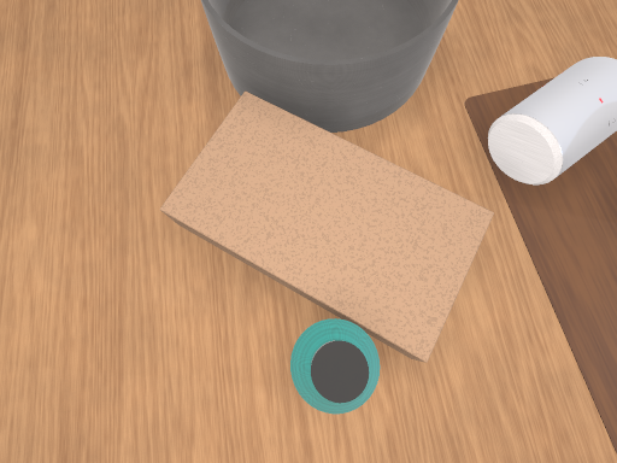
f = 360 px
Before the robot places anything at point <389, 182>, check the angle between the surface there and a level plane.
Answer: 0 degrees
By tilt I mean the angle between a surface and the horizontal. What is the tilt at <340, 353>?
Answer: 0 degrees
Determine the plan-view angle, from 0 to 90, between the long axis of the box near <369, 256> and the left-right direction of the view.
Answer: 30 degrees
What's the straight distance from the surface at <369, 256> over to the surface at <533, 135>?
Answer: 17.4 cm
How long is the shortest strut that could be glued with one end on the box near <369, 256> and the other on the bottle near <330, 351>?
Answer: 0.6 cm
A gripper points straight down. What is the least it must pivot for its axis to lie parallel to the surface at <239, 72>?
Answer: 2 degrees
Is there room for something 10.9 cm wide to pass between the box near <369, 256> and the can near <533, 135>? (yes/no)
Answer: No
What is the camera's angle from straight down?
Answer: 16 degrees
